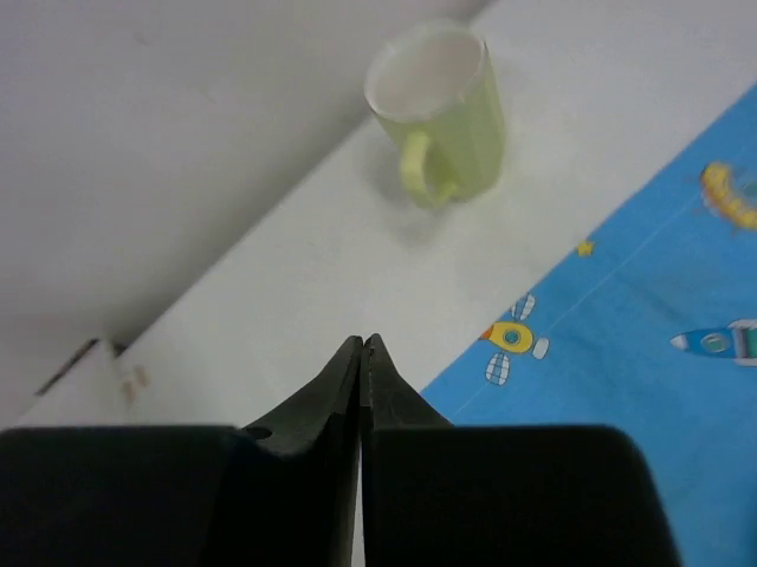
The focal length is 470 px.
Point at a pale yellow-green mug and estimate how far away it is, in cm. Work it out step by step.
Position in the image: (432, 95)
Edge pixels: (408, 32), (478, 192)
Size in pixels = sqrt((478 - 408)^2 + (192 - 32)^2) = 175 px
Physical size ≈ 12.4 cm
Distance from the camera = focal length * physical size / size in pixels = 470 * 12.4 / 175 = 33.3 cm
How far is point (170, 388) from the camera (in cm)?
43.7
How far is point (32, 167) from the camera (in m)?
0.37
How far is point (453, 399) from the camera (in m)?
0.32
